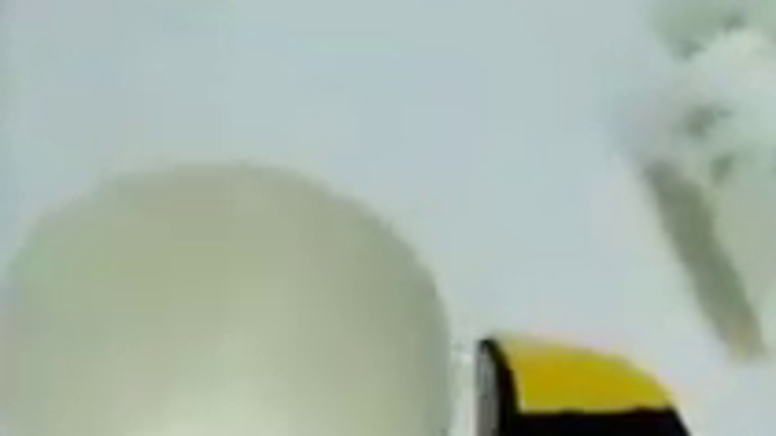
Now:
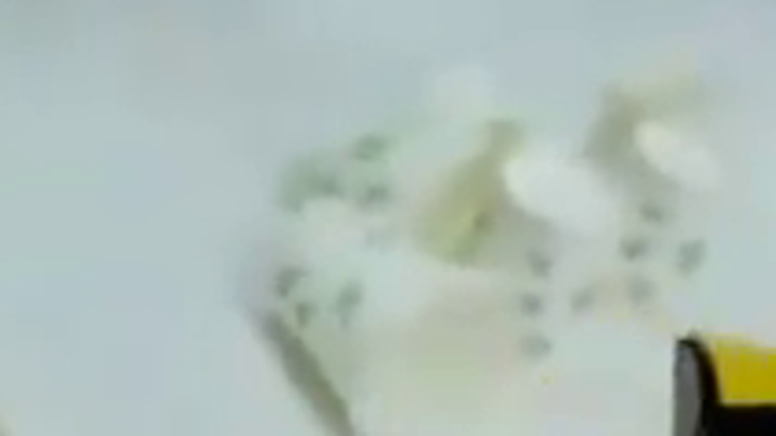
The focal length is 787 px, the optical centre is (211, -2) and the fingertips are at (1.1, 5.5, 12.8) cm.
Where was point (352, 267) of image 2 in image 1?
out of view
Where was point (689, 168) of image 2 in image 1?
out of view
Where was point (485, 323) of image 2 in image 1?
out of view
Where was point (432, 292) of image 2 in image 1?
out of view
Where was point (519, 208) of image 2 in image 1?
out of view
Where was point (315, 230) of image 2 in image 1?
[733, 66]
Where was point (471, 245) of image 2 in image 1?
out of view
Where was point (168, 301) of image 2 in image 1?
[540, 125]
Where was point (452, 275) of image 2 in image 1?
out of view
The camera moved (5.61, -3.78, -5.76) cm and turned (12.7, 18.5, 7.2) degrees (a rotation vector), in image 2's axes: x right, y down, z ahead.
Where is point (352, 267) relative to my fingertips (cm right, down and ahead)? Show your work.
Match in image 1: out of view, so can't triangulate
Depth by eye: about 26.4 cm
Right of the camera: about 5.0 cm
Down from the camera: about 9.6 cm
Offset = (right, down, depth) - fingertips = (5.0, 9.6, 26.4) - (1.1, 5.5, 12.8) = (3.9, 4.1, 13.6) cm
Between the fingers? no
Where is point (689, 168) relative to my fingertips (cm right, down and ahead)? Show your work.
Match in image 1: out of view, so can't triangulate
Depth by eye: about 28.1 cm
Right of the camera: about 20.1 cm
Down from the camera: about 7.1 cm
Offset = (right, down, depth) - fingertips = (20.1, 7.1, 28.1) - (1.1, 5.5, 12.8) = (19.0, 1.6, 15.3) cm
Between the fingers? no
